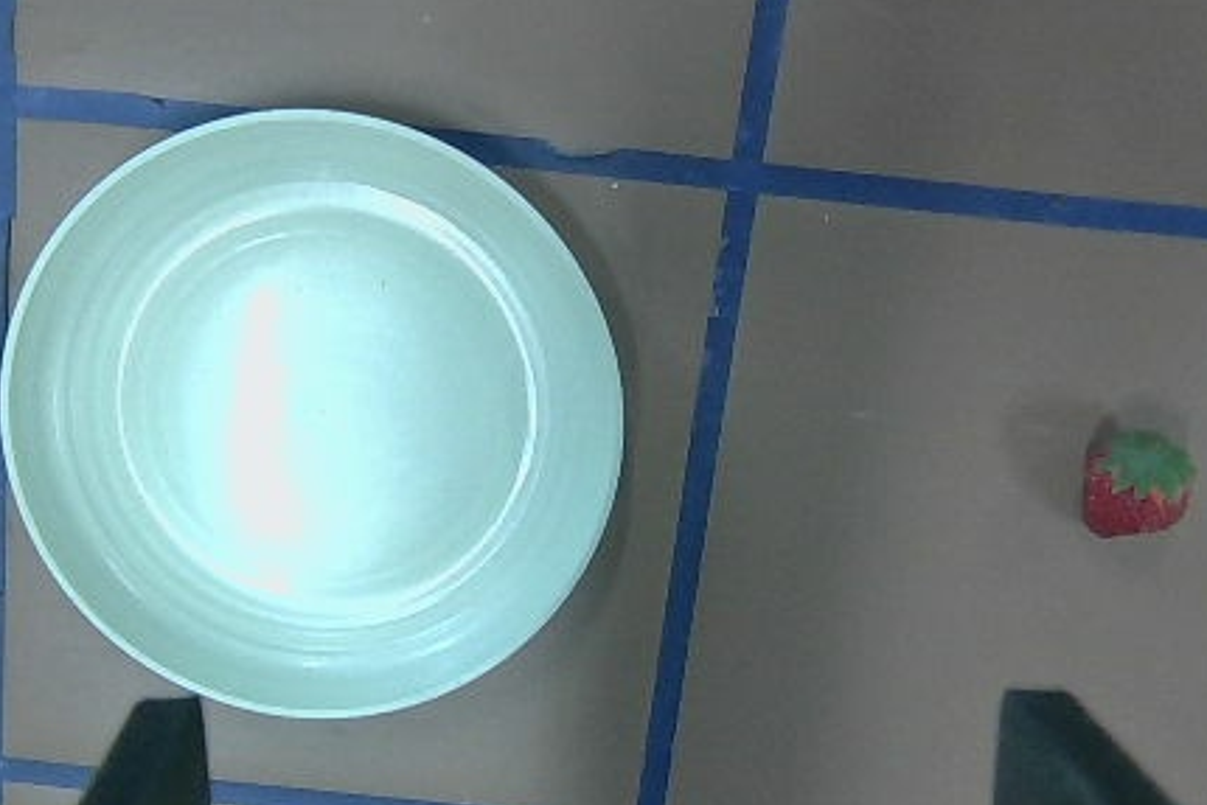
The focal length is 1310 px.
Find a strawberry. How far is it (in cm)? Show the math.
Position in the image: (1141, 478)
Opposite edges: (1139, 433), (1139, 531)
Size in the image = 531 - 433 = 98 px
Physical size ≈ 3.1 cm
Depth = focal length × physical size / size in the image = 1310 × 3.1 / 98 = 41.4 cm
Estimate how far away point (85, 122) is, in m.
0.419
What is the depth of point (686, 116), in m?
0.414
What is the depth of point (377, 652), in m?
0.444
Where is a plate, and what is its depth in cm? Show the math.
Position in the image: (310, 374)
Opposite edges: (4, 413), (621, 413)
Size in the image = 621 - 4 = 617 px
Physical size ≈ 19.5 cm
Depth = focal length × physical size / size in the image = 1310 × 19.5 / 617 = 41.4 cm
